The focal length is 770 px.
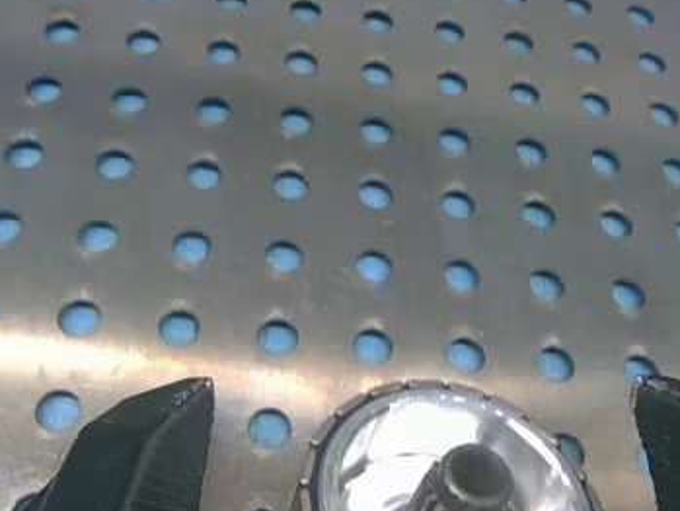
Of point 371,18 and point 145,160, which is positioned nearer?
point 145,160

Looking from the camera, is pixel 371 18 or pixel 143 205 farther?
pixel 371 18

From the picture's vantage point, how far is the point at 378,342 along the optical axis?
0.14 meters

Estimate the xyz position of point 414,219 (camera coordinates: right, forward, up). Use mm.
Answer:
(15, 161, 7)

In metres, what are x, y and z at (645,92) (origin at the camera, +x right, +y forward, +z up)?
(0.077, 0.198, 0.041)

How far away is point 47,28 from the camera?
6.89 inches

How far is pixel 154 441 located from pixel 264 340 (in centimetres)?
6.2

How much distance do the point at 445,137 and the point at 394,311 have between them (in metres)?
0.05

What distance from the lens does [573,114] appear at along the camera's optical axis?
0.19 metres

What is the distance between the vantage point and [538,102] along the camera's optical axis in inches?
7.39

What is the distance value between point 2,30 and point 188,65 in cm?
4.1

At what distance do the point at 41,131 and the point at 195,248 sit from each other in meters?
0.04

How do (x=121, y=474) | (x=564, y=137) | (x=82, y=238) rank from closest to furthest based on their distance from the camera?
(x=121, y=474)
(x=82, y=238)
(x=564, y=137)

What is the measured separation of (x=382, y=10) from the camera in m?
0.20

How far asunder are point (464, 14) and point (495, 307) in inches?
3.41

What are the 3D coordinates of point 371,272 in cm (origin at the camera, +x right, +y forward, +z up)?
(0.6, 15.2, -0.3)

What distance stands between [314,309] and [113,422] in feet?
0.22

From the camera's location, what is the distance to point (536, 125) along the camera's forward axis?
0.601 ft

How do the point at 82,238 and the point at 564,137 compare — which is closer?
the point at 82,238

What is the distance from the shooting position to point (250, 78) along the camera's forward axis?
17.4 centimetres

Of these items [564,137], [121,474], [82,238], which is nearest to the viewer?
[121,474]

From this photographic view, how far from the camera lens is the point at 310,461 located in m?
0.10

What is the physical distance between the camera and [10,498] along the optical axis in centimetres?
11.6
